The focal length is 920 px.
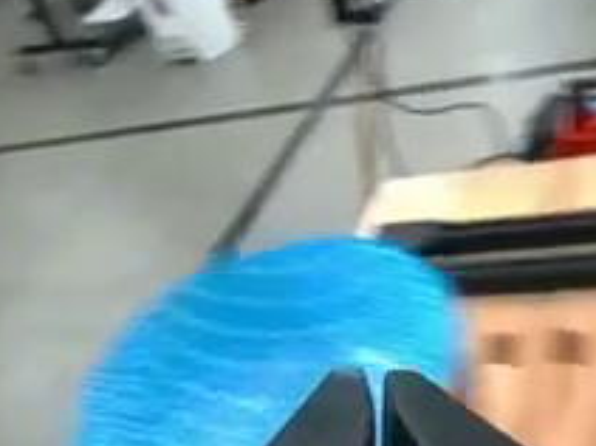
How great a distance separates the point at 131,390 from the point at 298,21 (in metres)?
3.846

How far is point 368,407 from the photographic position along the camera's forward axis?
94 millimetres

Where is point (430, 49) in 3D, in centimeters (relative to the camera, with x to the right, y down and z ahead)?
(46.3, -60.5, 322.4)

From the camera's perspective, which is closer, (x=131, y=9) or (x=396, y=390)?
(x=396, y=390)

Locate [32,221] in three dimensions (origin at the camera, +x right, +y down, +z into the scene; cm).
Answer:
(-92.5, -0.3, 318.2)

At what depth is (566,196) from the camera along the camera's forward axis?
0.741m

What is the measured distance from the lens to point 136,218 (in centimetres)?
295.4

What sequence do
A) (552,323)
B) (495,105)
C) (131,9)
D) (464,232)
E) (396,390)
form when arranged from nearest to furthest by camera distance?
(396,390), (552,323), (464,232), (495,105), (131,9)

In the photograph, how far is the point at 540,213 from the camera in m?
0.706

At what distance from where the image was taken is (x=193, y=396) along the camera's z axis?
303mm

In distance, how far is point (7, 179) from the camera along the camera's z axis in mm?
3571

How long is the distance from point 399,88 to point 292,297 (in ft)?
9.115

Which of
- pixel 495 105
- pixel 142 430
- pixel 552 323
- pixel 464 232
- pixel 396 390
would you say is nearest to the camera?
pixel 396 390

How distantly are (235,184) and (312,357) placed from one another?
2.629 meters

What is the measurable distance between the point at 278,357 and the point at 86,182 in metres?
3.089

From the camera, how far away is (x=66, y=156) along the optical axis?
3568mm

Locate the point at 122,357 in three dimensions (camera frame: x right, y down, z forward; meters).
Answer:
(-0.058, 0.044, 0.299)

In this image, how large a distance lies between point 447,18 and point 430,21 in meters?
0.064

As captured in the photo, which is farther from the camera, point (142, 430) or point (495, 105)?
point (495, 105)

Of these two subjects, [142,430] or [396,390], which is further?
[142,430]

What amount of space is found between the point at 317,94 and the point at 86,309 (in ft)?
3.918

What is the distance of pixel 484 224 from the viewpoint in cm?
71.9

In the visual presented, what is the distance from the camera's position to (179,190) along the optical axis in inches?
118.55
